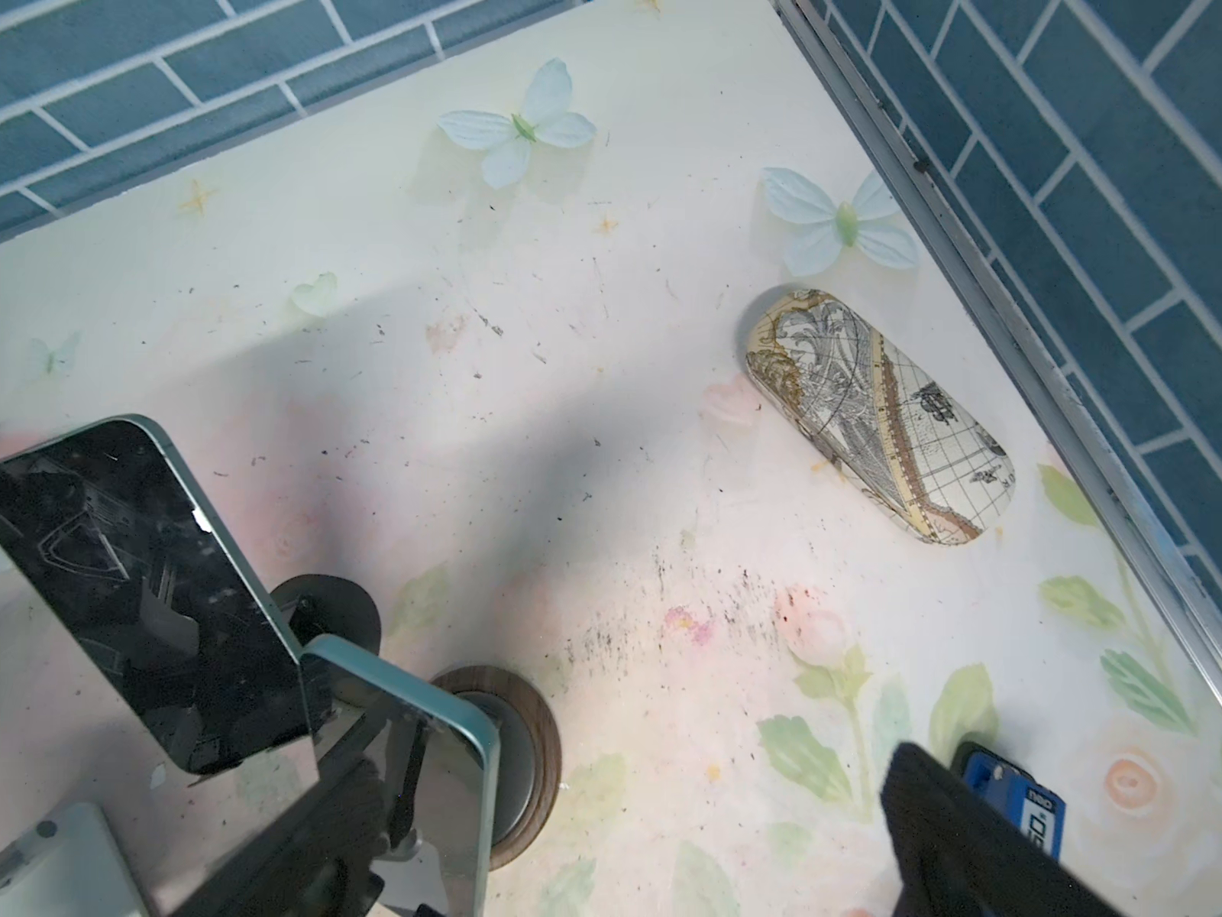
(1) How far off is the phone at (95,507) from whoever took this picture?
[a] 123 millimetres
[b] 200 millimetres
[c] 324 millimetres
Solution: [b] 200 millimetres
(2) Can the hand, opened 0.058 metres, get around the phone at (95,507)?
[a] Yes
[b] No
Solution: [b] No
